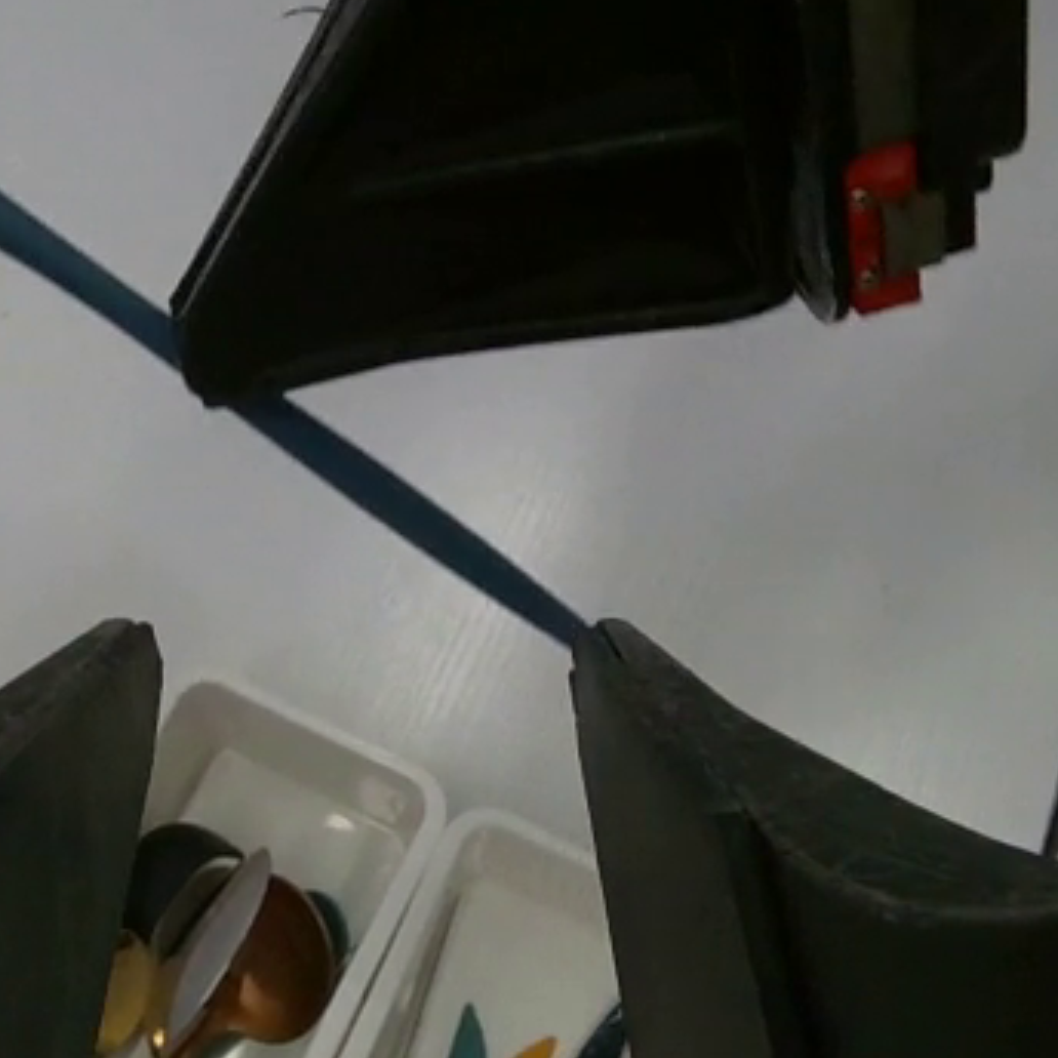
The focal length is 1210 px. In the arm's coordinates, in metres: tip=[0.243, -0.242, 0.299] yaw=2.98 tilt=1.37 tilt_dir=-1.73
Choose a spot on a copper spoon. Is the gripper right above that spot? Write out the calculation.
Copper spoon: pixel (272, 994)
Going straight down, the gripper lands at: (403, 919)
Gap right in the picture: about -0.040 m
Gap up in the picture: about -0.019 m
Picture right, in the arm's axes = (cos(yaw), sin(yaw)) = (cos(2.98), sin(2.98)) = (-0.987, 0.161)
Picture up, in the arm's axes = (-sin(yaw), cos(yaw)) = (-0.161, -0.987)
Move = gap right * picture right + gap up * picture up = -0.040 * (-0.987, 0.161) + (-0.019) * (-0.161, -0.987) = (0.043, 0.012) m
New position = tip + move = (0.243, -0.242) + (0.043, 0.012) = (0.286, -0.230) m
Length of the move = sqrt(0.043^2 + 0.012^2) = 0.045 m
Lined up (within 0.02 m)? 0.045 >= 0.02, so no
